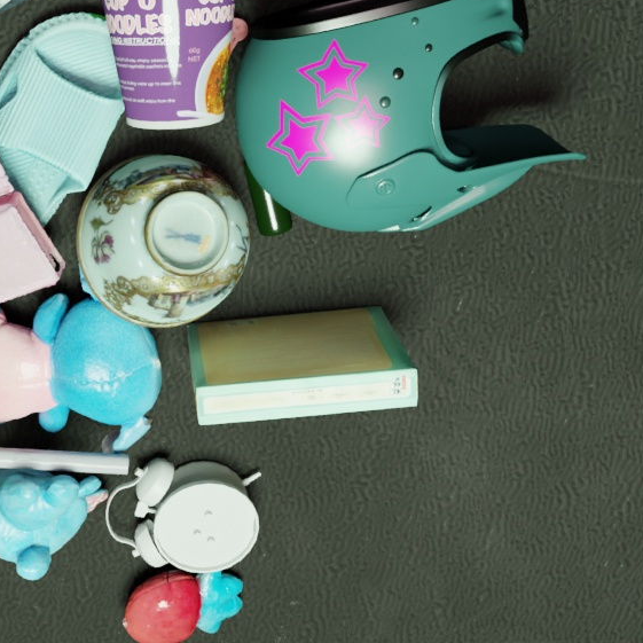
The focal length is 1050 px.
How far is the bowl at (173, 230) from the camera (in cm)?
92.0
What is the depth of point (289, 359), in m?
0.951
